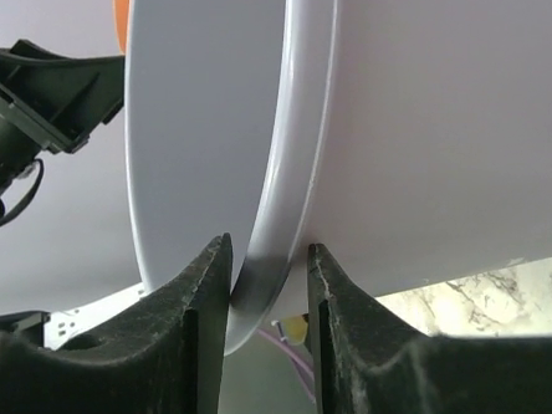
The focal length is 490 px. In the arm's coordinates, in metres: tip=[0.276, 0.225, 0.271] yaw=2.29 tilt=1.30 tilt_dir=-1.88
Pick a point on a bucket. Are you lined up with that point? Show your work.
Bucket: at (425, 80)
Going straight down, the gripper lands at: (396, 246)
Offset right in the image: about 0.032 m
Offset up in the image: about 0.049 m
Image right, in the arm's axes = (cos(yaw), sin(yaw)) = (cos(2.29), sin(2.29)) = (-0.659, 0.752)
Image up, in the arm's axes = (-sin(yaw), cos(yaw)) = (-0.752, -0.659)
Move = offset right * image right + offset up * image up = 0.032 * (-0.659, 0.752) + 0.049 * (-0.752, -0.659) = (-0.058, -0.008) m
New position = tip + move = (0.276, 0.225) + (-0.058, -0.008) = (0.218, 0.217) m
Distance to move = sqrt((-0.058)^2 + (-0.008)^2) = 0.059 m
Lined up (within 0.02 m)? 0.059 >= 0.02, so no
